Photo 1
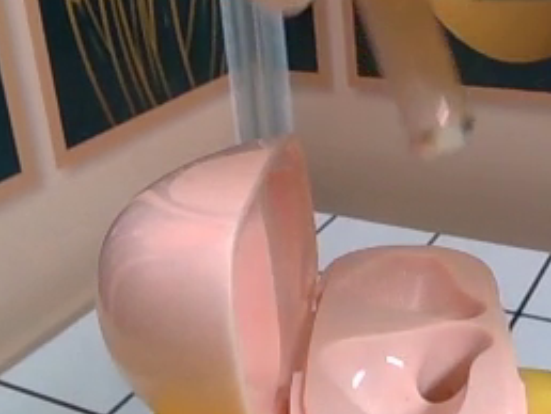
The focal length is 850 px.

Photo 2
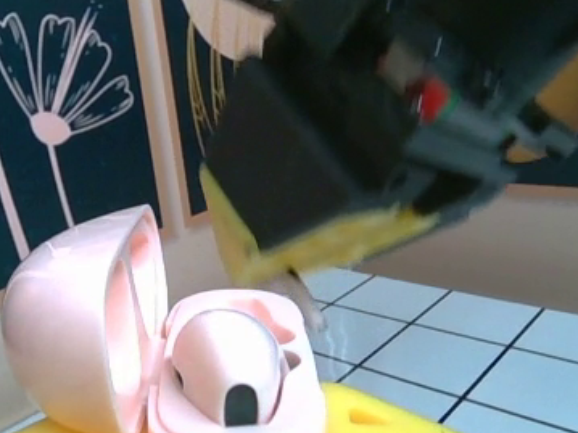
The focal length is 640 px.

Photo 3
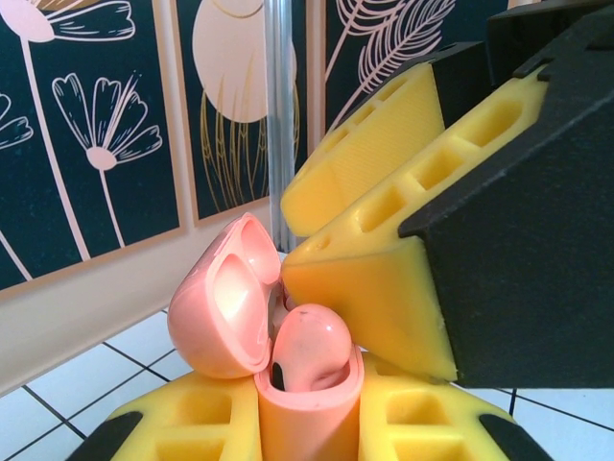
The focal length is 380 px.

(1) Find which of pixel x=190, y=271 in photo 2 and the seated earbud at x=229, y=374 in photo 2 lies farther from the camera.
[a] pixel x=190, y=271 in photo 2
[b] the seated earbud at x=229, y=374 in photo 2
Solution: [a]
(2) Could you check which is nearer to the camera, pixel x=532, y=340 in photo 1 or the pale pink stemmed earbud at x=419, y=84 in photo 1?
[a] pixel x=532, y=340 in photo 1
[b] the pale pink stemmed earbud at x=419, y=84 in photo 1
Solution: [b]
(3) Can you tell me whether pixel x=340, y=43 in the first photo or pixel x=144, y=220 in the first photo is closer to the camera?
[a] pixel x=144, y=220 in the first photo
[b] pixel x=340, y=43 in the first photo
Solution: [a]
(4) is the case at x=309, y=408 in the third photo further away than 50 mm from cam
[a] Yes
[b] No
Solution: [a]
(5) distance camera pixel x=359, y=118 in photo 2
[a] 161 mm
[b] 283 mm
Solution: [a]
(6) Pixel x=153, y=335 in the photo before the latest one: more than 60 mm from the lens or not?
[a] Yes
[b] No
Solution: [a]
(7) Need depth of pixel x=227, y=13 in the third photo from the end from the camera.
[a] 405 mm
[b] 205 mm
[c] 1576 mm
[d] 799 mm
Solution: [d]
